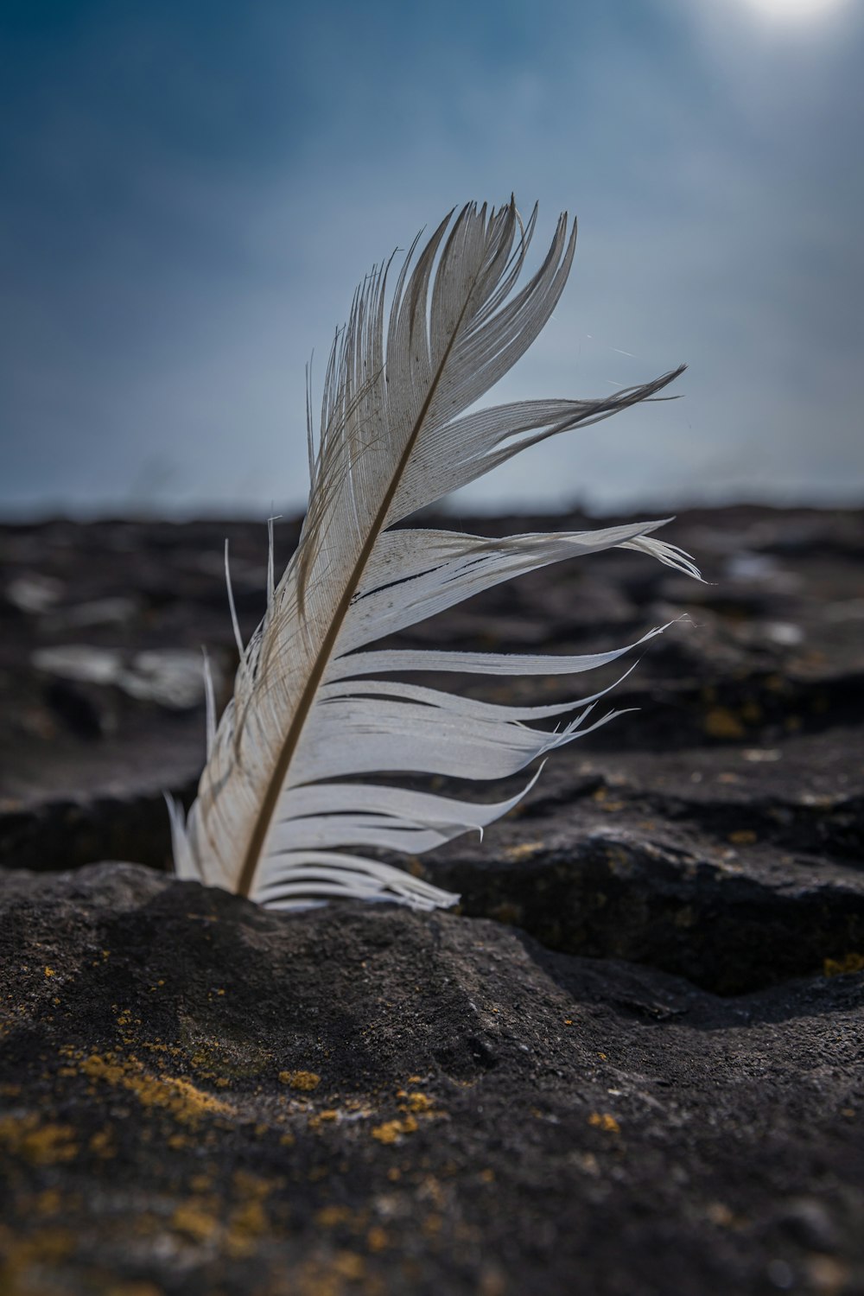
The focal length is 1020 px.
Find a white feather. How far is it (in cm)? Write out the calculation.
Position in the image: (394, 586)
Edges: (301, 902), (513, 207)
Size in the image = sqrt((513 - 301)**2 + (902 - 207)**2) = 727 px
Real size ~ 13.0 cm
Depth = focal length * real size / size in the image = 1020 * 13.0 / 727 = 18.2 cm
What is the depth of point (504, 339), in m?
0.169
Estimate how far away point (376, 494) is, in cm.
17.8
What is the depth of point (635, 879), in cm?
19.4
